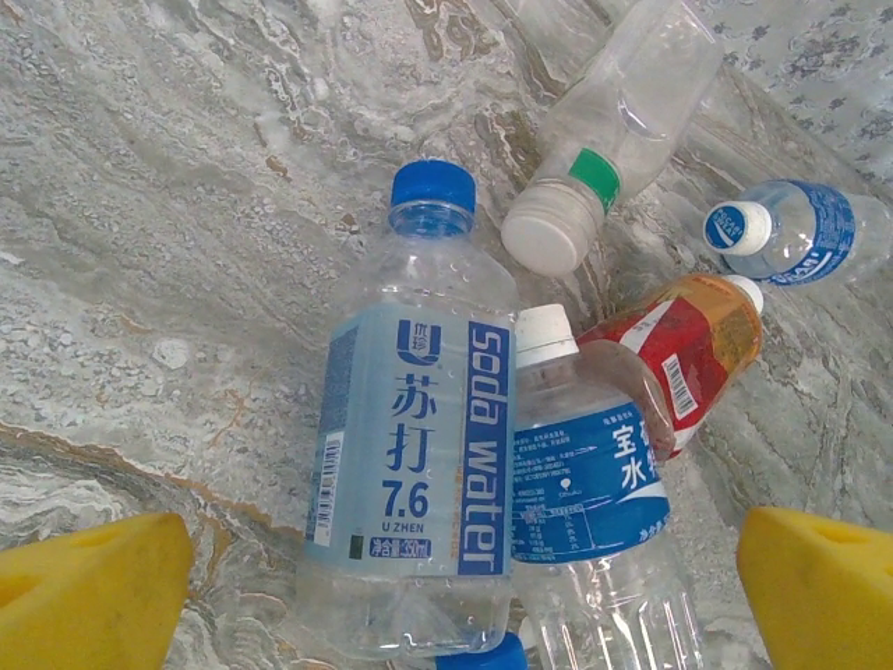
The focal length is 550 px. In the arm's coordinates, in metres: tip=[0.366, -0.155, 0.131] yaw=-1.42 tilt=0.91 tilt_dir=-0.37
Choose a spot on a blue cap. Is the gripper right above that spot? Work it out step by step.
Blue cap: pixel (423, 180)
Spot straight below the gripper: (317, 529)
Gap right in the picture ~ 0.027 m
Gap up in the picture ~ 0.118 m
Picture right, in the arm's axes = (cos(yaw), sin(yaw)) = (cos(-1.42), sin(-1.42)) = (0.150, -0.989)
Picture up, in the arm's axes = (-sin(yaw), cos(yaw)) = (0.989, 0.150)
Move = gap right * picture right + gap up * picture up = 0.027 * (0.150, -0.989) + 0.118 * (0.989, 0.150) = (0.121, -0.009) m
Goal = tip + move = (0.366, -0.155) + (0.121, -0.009) = (0.487, -0.164) m
Distance to move = sqrt(0.121**2 + (-0.009)**2) = 0.121 m
Lined up (within 0.02 m)? 0.121 >= 0.02, so no
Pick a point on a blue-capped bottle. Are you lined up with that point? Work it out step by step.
Blue-capped bottle: pixel (408, 547)
Spot straight below the gripper: (317, 529)
Gap right in the picture ~ 0.018 m
Gap up in the picture ~ -0.005 m
Picture right, in the arm's axes = (cos(yaw), sin(yaw)) = (cos(-1.42), sin(-1.42)) = (0.150, -0.989)
Picture up, in the arm's axes = (-sin(yaw), cos(yaw)) = (0.989, 0.150)
Move = gap right * picture right + gap up * picture up = 0.018 * (0.150, -0.989) + (-0.005) * (0.989, 0.150) = (-0.002, -0.019) m
Goal = tip + move = (0.366, -0.155) + (-0.002, -0.019) = (0.364, -0.174) m
Distance to move = sqrt((-0.002)**2 + (-0.019)**2) = 0.019 m
Lined up (within 0.02 m)? 0.019 < 0.02, so yes
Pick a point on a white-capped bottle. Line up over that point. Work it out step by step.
White-capped bottle: pixel (789, 233)
Spot straight below the gripper: (317, 529)
Gap right in the picture ~ 0.256 m
Gap up in the picture ~ 0.155 m
Picture right, in the arm's axes = (cos(yaw), sin(yaw)) = (cos(-1.42), sin(-1.42)) = (0.150, -0.989)
Picture up, in the arm's axes = (-sin(yaw), cos(yaw)) = (0.989, 0.150)
Move = gap right * picture right + gap up * picture up = 0.256 * (0.150, -0.989) + 0.155 * (0.989, 0.150) = (0.192, -0.230) m
Goal = tip + move = (0.366, -0.155) + (0.192, -0.230) = (0.558, -0.385) m
Distance to move = sqrt(0.192**2 + (-0.230)**2) = 0.300 m
Lined up before the move (within 0.02 m)? 0.300 >= 0.02, so no
